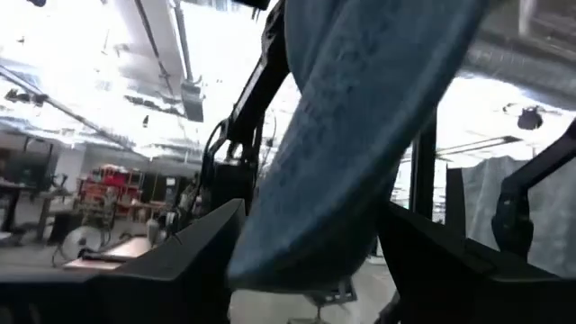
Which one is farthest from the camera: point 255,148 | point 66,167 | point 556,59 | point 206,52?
point 66,167

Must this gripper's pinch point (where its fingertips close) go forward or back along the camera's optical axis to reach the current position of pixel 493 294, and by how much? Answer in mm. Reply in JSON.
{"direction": "back", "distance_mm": 54}

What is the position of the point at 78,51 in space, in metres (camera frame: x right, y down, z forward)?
(-2.476, -1.327, 3.378)

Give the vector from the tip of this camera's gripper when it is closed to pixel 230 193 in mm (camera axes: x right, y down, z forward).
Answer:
(-101, 24, 340)

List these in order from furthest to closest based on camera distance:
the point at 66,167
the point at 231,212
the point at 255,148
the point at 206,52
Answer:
the point at 66,167 → the point at 206,52 → the point at 255,148 → the point at 231,212

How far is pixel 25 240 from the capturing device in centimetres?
377.4

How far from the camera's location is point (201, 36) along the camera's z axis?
9.636 ft

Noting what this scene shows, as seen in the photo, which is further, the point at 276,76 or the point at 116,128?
the point at 116,128

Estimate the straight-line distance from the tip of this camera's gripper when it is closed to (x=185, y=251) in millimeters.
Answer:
56

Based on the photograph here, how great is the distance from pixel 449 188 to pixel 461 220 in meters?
0.302

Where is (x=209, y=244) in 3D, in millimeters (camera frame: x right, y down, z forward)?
(-19, 19, 69)

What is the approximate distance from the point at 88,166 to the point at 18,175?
0.830 metres

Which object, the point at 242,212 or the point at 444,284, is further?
the point at 242,212

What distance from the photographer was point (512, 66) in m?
2.518

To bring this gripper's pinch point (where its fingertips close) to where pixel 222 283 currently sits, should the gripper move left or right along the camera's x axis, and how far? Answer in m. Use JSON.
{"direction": "left", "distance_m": 0.029}

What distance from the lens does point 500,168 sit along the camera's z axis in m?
2.296

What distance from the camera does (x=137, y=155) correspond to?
14.648 feet

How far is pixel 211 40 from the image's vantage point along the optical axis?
9.750 ft

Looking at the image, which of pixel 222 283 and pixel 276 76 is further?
pixel 276 76

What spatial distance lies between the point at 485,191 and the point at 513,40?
1232 mm

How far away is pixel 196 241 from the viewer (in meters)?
0.070

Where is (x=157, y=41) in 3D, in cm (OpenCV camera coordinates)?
(-144.9, -134.3, 315.6)

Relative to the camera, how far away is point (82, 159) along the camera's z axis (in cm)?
425.2

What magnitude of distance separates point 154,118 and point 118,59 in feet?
3.329

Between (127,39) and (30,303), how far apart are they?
3.838 m

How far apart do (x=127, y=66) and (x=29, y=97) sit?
165.7cm

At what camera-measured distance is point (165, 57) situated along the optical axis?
3349 mm
